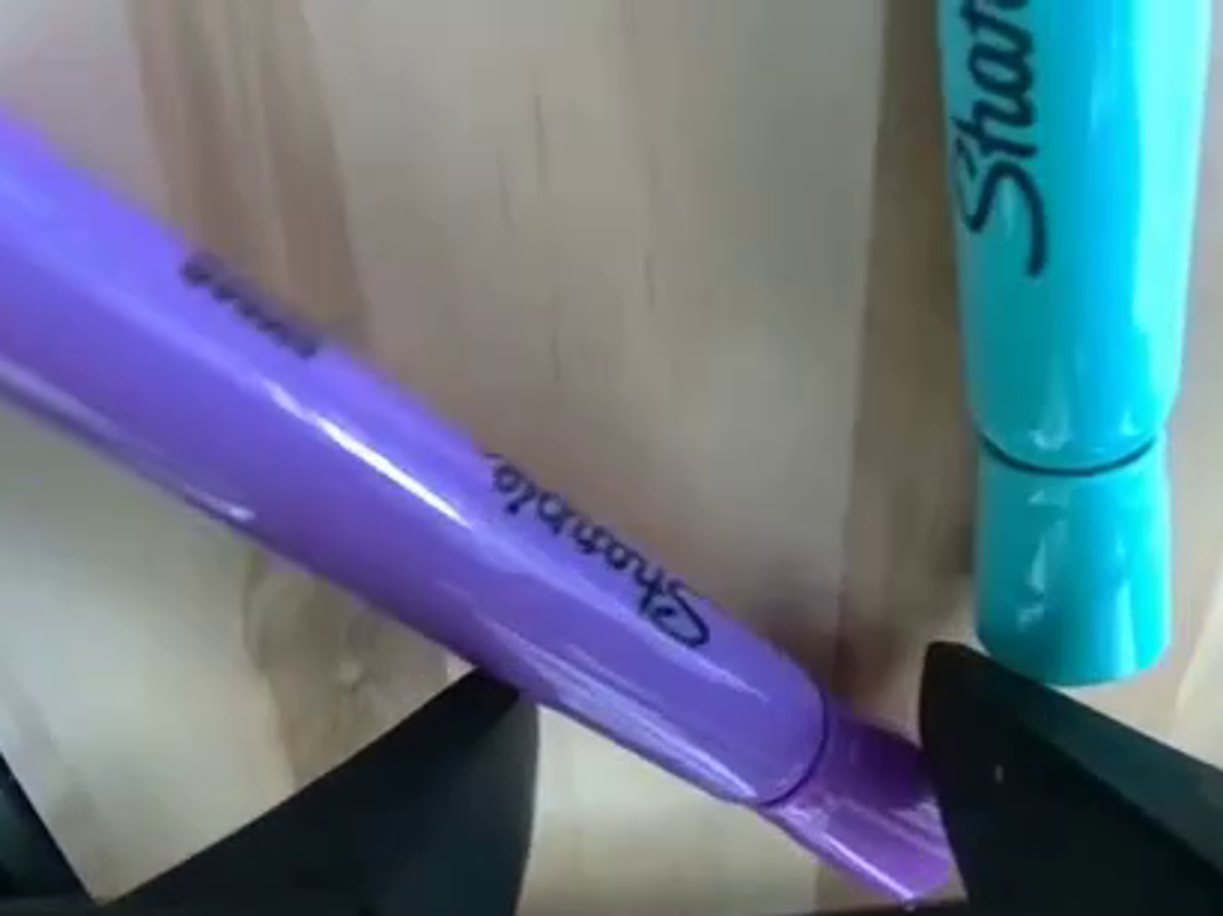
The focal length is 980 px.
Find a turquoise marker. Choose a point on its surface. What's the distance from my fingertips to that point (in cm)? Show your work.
Where the fingertips would meet: pixel (752, 693), depth ~ 10.9 cm
Turquoise marker: pixel (1069, 73), depth ~ 6.6 cm
Forward = object depth - fingertip depth = 6.6 - 10.9 = -4.3 cm
Right of the fingertips ~ 1.7 cm
Down from the fingertips ~ -4.9 cm
Total distance = sqrt(forward**2 + right**2 + down**2) = sqrt((-4.3)**2 + 1.7**2 + (-4.9)**2) = 6.7 cm
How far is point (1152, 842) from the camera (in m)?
0.067
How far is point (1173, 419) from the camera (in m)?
0.089
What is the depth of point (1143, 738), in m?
0.082
